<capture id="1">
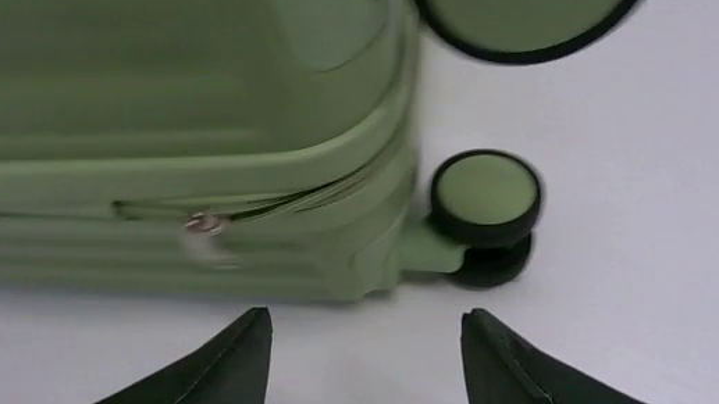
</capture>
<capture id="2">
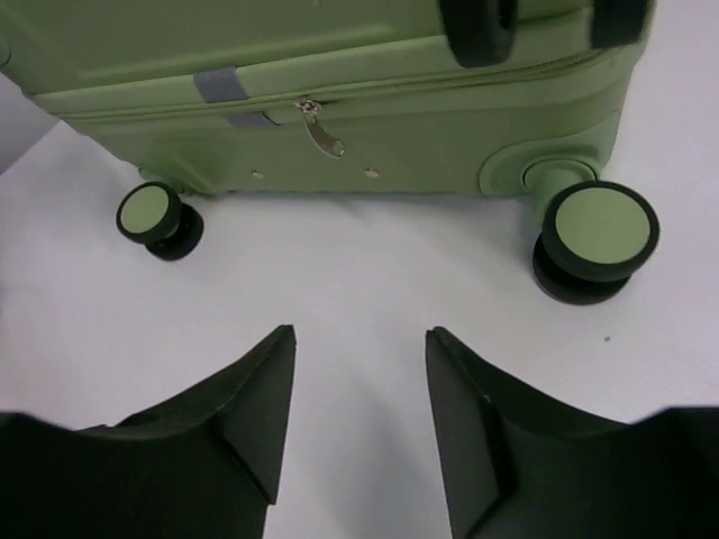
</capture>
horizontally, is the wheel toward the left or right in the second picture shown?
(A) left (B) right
(A)
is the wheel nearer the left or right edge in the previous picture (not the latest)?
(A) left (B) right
(B)
